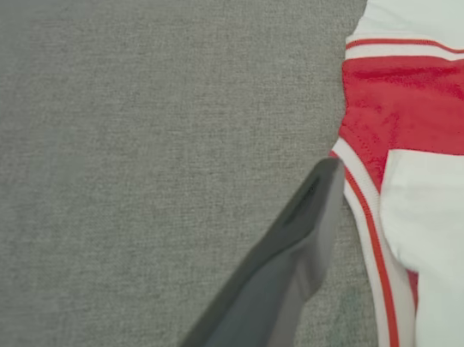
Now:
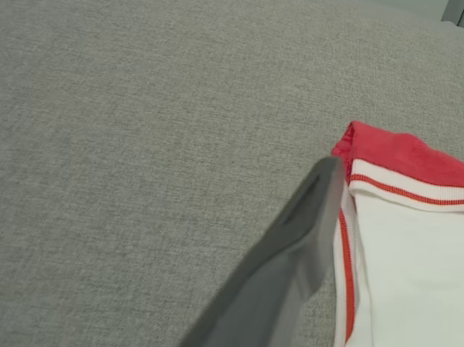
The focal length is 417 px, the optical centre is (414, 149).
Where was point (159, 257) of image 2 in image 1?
[193, 290]
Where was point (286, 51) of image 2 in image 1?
[270, 15]
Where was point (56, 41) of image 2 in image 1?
[24, 67]
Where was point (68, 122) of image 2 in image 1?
[61, 160]
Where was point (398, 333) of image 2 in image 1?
[452, 322]
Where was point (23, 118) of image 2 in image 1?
[15, 167]
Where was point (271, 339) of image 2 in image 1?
on the gripper
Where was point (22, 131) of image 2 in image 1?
[19, 182]
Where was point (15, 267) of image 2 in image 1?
[54, 333]
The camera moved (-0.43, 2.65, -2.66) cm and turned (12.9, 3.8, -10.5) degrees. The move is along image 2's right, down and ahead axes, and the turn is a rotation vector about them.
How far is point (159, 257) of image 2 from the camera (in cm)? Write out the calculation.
In image 1: (193, 290)
Lens distortion: too large to triangulate
Depth by eye ≈ 16.3 cm
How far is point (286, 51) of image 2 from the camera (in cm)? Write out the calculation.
In image 1: (270, 15)
Lens distortion: small
Without the rotation = (270, 15) rotated by (-12.9, -3.8, 10.5) degrees = (265, 85)
Parallax in y = 85 − 51 = 34 px
Pixels from centre = 85 − 149 = -64 px
Depth = (focal length × move down − pixels from centre × move ahead) ÷ parallax = (417 × 2.65 − (-64) × (-2.66)) ÷ 34 = (1105.05 − 170.24) ÷ 34 = 934.81 ÷ 34 = 27.5 cm
